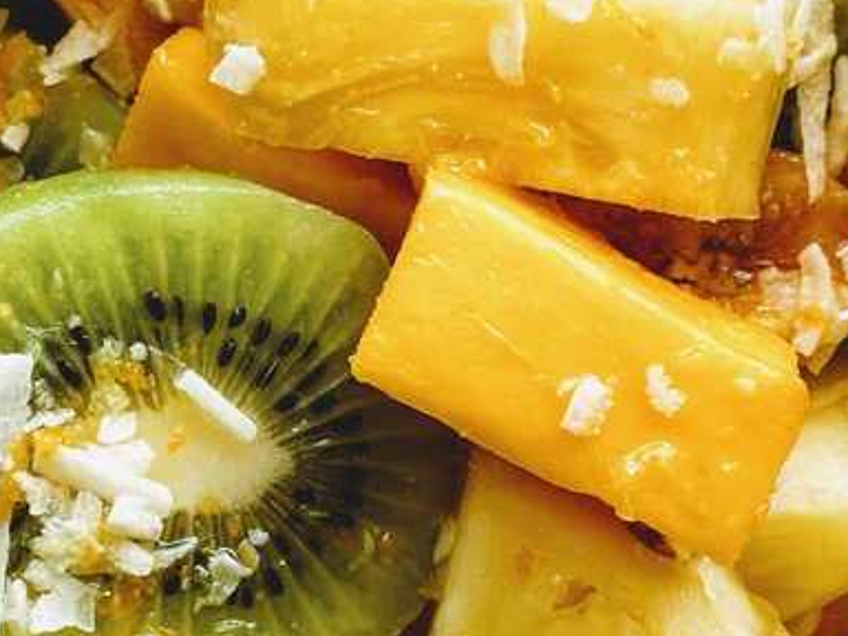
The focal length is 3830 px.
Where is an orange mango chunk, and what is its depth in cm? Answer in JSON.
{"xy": [584, 363], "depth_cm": 29.2}
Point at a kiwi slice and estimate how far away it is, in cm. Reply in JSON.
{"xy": [146, 447], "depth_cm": 30.3}
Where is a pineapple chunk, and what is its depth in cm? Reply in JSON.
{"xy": [509, 49], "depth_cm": 29.6}
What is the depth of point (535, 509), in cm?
30.1
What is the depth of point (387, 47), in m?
0.30
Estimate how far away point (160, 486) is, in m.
0.30
